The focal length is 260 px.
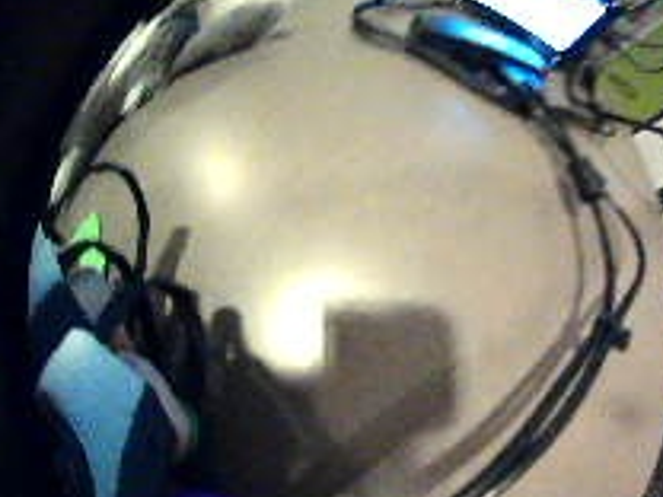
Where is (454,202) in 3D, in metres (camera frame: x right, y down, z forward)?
(0.052, -0.022, 0.105)

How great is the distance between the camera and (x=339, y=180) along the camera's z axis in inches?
4.14

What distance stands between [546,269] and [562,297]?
0.061ft

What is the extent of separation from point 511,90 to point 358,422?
0.209 meters

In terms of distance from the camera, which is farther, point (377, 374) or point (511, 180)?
point (511, 180)

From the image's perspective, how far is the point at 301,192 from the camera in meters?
0.103

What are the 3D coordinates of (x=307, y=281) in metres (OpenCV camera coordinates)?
(-0.008, 0.011, 0.090)

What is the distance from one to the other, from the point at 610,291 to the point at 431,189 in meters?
0.108

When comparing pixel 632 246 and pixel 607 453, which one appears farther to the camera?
pixel 632 246

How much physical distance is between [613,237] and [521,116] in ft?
0.369

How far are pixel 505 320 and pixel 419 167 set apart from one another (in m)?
0.078

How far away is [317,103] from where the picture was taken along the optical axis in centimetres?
12.0

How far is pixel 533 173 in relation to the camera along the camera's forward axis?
4.55 inches

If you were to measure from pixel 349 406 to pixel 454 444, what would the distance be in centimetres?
4.5

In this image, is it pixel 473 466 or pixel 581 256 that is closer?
pixel 473 466

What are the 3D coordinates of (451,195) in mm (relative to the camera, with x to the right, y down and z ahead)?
(50, -25, 105)

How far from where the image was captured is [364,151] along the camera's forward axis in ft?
0.363

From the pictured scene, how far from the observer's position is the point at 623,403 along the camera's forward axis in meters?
0.066

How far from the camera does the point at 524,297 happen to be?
0.299 feet

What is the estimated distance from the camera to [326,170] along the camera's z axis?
0.349 feet

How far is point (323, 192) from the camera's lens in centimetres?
10.3
